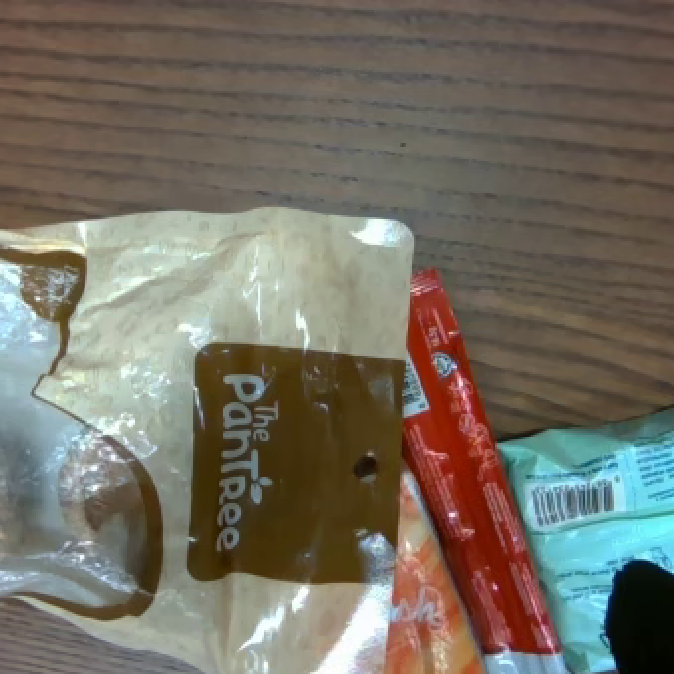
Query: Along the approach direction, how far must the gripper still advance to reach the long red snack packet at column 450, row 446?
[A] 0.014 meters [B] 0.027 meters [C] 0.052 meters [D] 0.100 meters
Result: [D]
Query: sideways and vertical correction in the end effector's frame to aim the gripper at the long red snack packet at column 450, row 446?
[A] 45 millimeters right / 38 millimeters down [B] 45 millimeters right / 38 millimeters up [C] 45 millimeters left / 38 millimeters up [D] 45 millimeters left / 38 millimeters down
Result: [A]
